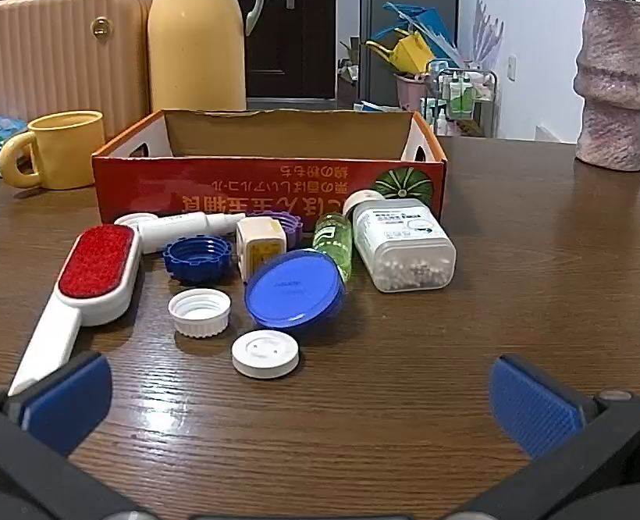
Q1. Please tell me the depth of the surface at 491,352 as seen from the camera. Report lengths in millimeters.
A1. 362 mm

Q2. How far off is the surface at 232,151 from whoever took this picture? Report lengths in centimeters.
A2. 72.5 cm

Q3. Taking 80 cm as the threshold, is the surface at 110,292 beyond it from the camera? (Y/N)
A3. N

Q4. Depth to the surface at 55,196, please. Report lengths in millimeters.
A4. 616 mm

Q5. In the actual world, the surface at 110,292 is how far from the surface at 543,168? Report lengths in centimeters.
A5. 58.7 cm

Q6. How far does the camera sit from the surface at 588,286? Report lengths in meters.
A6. 0.441 m

